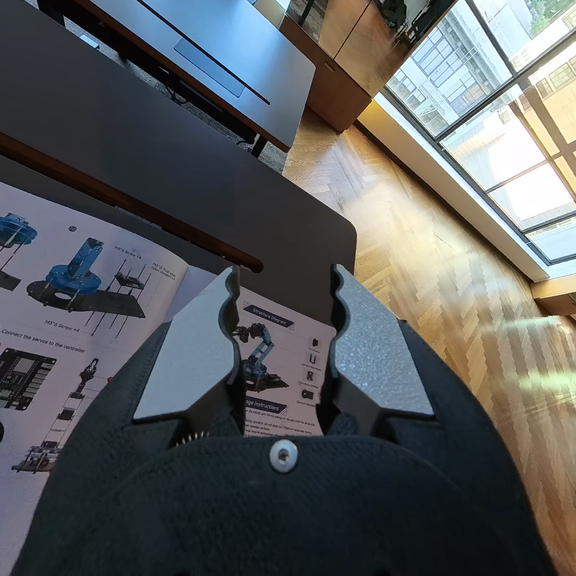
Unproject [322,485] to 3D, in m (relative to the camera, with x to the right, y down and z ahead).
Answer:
(0.006, 0.038, 0.046)

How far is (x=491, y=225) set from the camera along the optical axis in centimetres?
365.3

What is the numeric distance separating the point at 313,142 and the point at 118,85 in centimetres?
235.0

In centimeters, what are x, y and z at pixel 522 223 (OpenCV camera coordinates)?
(373.1, -102.8, 384.1)

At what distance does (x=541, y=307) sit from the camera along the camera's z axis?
463.5cm

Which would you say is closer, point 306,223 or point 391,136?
point 306,223

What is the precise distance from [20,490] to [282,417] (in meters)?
0.20

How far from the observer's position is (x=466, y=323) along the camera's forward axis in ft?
9.31

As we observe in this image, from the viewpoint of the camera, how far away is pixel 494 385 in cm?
274.4

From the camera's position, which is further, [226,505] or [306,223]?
[306,223]

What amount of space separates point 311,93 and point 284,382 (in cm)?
277.9

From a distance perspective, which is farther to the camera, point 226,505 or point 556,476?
point 556,476

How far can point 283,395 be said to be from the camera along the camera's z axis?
0.27 m

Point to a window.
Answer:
(498, 93)

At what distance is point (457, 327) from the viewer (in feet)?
8.83

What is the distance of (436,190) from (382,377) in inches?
160.90

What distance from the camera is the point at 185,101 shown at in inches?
62.82

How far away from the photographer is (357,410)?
6.7 centimetres
